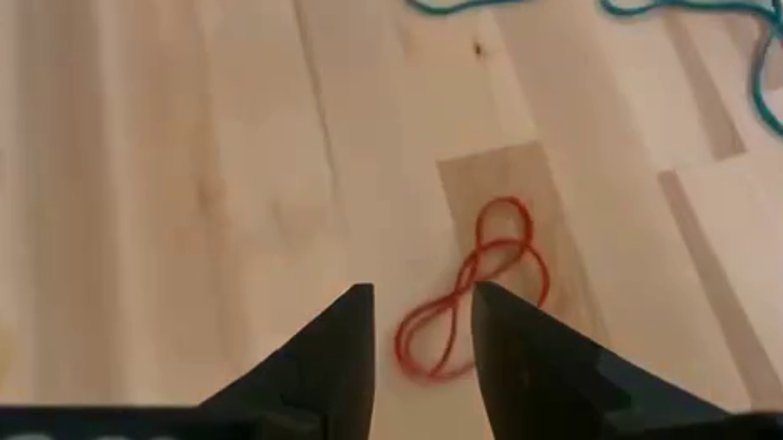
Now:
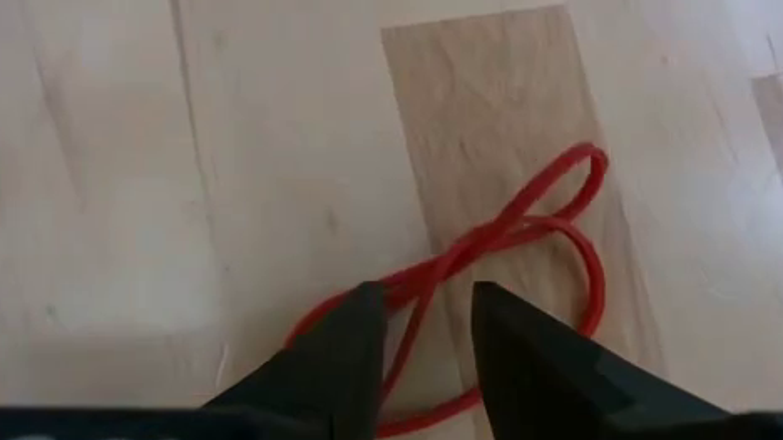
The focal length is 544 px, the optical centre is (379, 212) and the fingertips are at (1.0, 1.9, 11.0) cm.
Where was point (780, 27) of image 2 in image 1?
[673, 139]
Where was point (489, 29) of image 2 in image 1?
[497, 158]
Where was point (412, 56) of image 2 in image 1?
[455, 176]
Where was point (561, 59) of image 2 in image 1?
[539, 173]
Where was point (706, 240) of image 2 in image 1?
[633, 272]
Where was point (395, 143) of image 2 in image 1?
[446, 228]
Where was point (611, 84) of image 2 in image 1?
[570, 186]
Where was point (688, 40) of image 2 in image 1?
[615, 155]
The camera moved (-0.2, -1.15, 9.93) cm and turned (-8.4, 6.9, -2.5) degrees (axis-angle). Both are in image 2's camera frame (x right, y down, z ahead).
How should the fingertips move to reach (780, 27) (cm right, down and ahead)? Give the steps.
Match in image 1: (673, 139)
Lens distortion: small
Corrected for the turn = (673, 139) rotated by (8.4, -6.9, 2.5) degrees = (604, 73)
Disparity in x = 604 − 780 = -176 px
Pixels from centre = 604 − 379 = 225 px
Depth = (focal length × move right − pixels from centre × move ahead) ÷ disparity = (544 × (-0.2) − 225 × 9.93) ÷ (-176) = (-108.8 − 2234.25) ÷ (-176) = -2343.05 ÷ (-176) = 13.3 cm
Right of the camera = (x − centre x) × depth ÷ focal length = (780 − 379) × 13.3 ÷ 544 = 9.8 cm
Down from the camera = (y − centre y) × depth ÷ focal length = (27 − 212) × 13.3 ÷ 544 = -4.5 cm
Offset = (right, down, depth) − fingertips = (9.8, -4.5, 13.3) − (1.0, 1.9, 11.0) = (8.8, -6.4, 2.3) cm
If I closed now, would that point be between the fingertips? no
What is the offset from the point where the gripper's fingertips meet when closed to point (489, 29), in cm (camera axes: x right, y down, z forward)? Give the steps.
Match in image 1: (497, 158)
Lens distortion: small
Corrected for the turn = (497, 158) rotated by (8.4, -6.9, 2.5) degrees = (436, 81)
Disparity in x = 436 − 489 = -53 px
Pixels from centre = 436 − 379 = 57 px
Depth = (focal length × move right − pixels from centre × move ahead) ÷ disparity = (544 × (-0.2) − 57 × 9.93) ÷ (-53) = (-108.8 − 566.01) ÷ (-53) = -674.81 ÷ (-53) = 12.7 cm
Right of the camera = (x − centre x) × depth ÷ focal length = (489 − 379) × 12.7 ÷ 544 = 2.6 cm
Down from the camera = (y − centre y) × depth ÷ focal length = (29 − 212) × 12.7 ÷ 544 = -4.3 cm
Offset = (right, down, depth) − fingertips = (2.6, -4.3, 12.7) − (1.0, 1.9, 11.0) = (1.6, -6.2, 1.7) cm
If I closed now, would that point be between the fingertips? no
